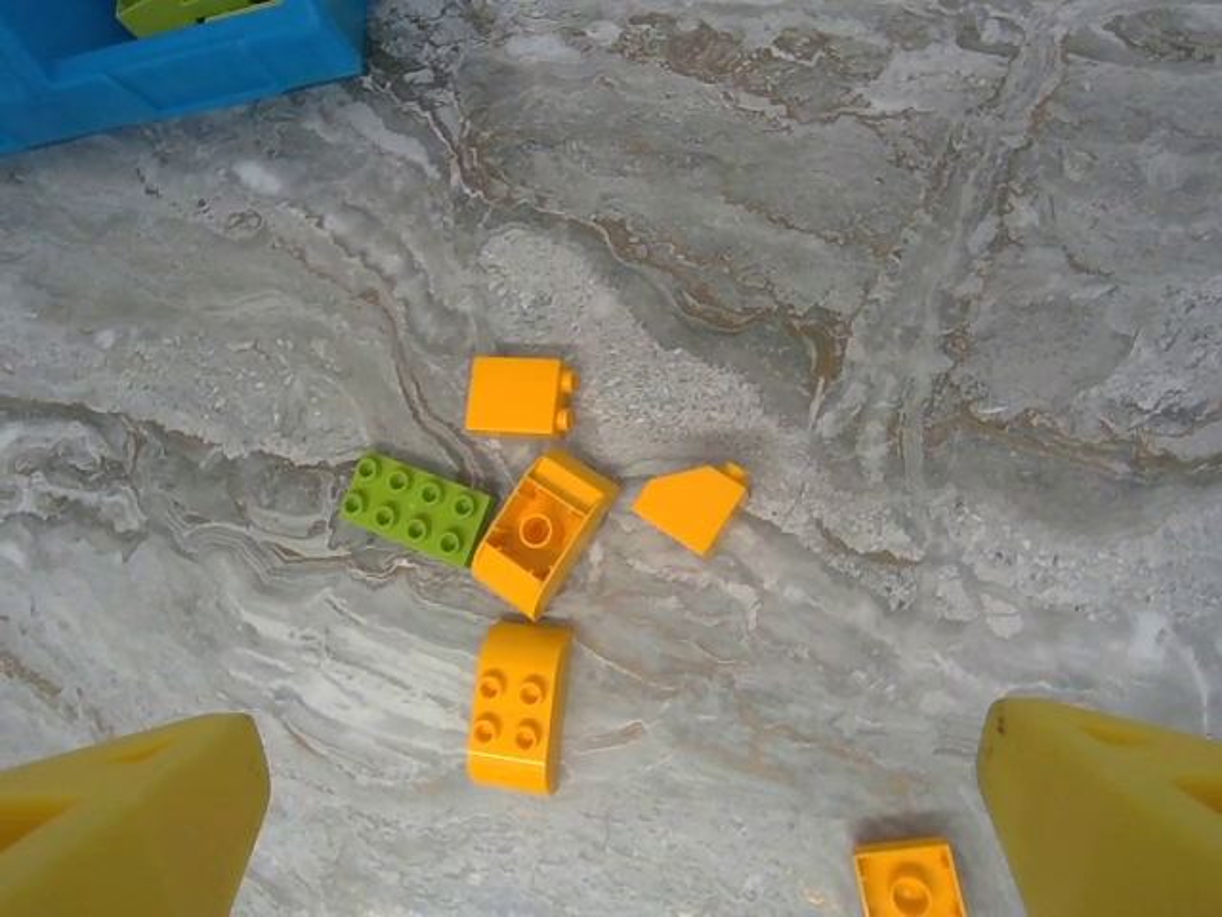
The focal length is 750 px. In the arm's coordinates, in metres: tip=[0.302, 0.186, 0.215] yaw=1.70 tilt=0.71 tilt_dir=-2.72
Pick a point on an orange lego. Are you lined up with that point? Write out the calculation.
Orange lego: pixel (524, 658)
Where the gripper would land if lowered straight down: (746, 668)
Gap right in the image: about -0.082 m
Gap up in the image: about 0.006 m
Image right, in the arm's axes = (cos(yaw), sin(yaw)) = (cos(1.70), sin(1.70)) = (-0.129, 0.992)
Image up, in the arm's axes = (-sin(yaw), cos(yaw)) = (-0.992, -0.129)
Move = gap right * image right + gap up * image up = -0.082 * (-0.129, 0.992) + 0.006 * (-0.992, -0.129) = (0.005, -0.082) m
New position = tip + move = (0.302, 0.186) + (0.005, -0.082) = (0.307, 0.104) m
Length of the move = sqrt(0.005^2 + (-0.082)^2) = 0.082 m
Lined up (within 0.02 m)? 0.082 >= 0.02, so no
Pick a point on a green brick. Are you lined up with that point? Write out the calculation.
Green brick: pixel (405, 505)
Where the gripper would land if lowered straight down: (746, 668)
Gap right in the image: about -0.137 m
Gap up in the image: about 0.067 m
Image right, in the arm's axes = (cos(yaw), sin(yaw)) = (cos(1.70), sin(1.70)) = (-0.129, 0.992)
Image up, in the arm's axes = (-sin(yaw), cos(yaw)) = (-0.992, -0.129)
Move = gap right * image right + gap up * image up = -0.137 * (-0.129, 0.992) + 0.067 * (-0.992, -0.129) = (-0.049, -0.145) m
New position = tip + move = (0.302, 0.186) + (-0.049, -0.145) = (0.253, 0.041) m
Length of the move = sqrt((-0.049)^2 + (-0.145)^2) = 0.153 m
Lined up (within 0.02 m)? 0.153 >= 0.02, so no
